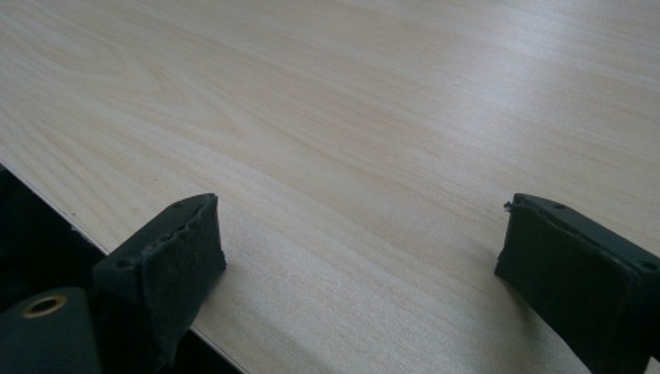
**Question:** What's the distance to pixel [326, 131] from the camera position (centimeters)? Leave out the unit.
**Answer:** 13.9

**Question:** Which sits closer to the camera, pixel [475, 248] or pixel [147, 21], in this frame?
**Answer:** pixel [475, 248]

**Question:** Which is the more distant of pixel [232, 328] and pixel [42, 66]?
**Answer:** pixel [42, 66]

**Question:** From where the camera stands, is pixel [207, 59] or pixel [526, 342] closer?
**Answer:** pixel [526, 342]

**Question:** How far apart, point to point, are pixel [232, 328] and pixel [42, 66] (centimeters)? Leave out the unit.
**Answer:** 17.3

